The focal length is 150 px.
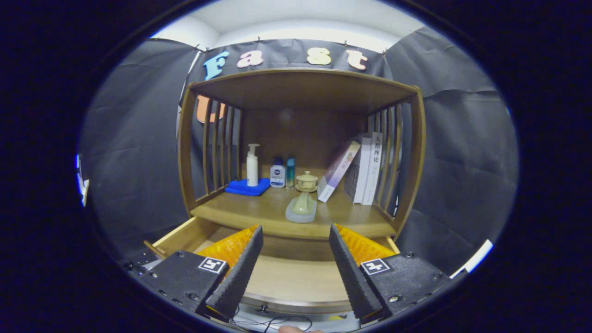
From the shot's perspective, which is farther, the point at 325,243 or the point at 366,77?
the point at 325,243

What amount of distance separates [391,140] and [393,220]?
25.7 cm

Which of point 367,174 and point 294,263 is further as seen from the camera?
point 367,174

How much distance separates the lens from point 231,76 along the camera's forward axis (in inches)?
9.12

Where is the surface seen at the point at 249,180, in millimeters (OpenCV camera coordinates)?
(-193, 53, 550)

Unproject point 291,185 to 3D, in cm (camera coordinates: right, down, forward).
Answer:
(-3.5, 7.8, 60.3)

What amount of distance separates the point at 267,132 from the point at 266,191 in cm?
27.9

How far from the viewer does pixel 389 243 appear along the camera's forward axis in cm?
25.0

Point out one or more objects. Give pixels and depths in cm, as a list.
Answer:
- pulled-out wooden drawer (296,277): 25.3 cm
- cabinet (258,215): 35.5 cm
- white pump bottle (252,167): 54.9 cm
- folded blue cloth (247,188): 49.6 cm
- slim teal bottle (290,172): 59.0 cm
- small cream lidded tea bowl (307,181): 53.9 cm

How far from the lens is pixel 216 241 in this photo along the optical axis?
1.125ft

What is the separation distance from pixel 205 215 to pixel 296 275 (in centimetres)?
28.2

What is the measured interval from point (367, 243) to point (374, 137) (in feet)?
1.308

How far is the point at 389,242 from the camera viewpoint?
9.96 inches

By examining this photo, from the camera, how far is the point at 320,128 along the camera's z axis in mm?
576

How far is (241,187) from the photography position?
1.633 feet

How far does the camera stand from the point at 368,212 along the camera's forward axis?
0.392m

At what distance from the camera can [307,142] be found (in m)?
0.592

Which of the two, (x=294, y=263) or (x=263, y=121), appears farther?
(x=263, y=121)
